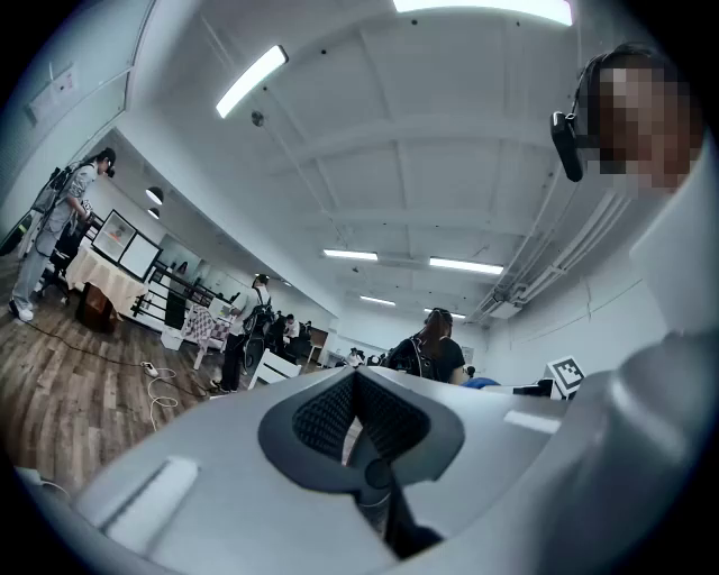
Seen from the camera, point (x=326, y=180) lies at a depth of 2954 millimetres.
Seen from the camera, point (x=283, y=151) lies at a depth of 2535 millimetres.
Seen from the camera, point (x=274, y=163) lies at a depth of 2826 millimetres.
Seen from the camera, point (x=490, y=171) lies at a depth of 1772 millimetres.
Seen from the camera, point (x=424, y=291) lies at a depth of 5151 millimetres.
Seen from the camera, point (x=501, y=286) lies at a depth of 3093 millimetres.
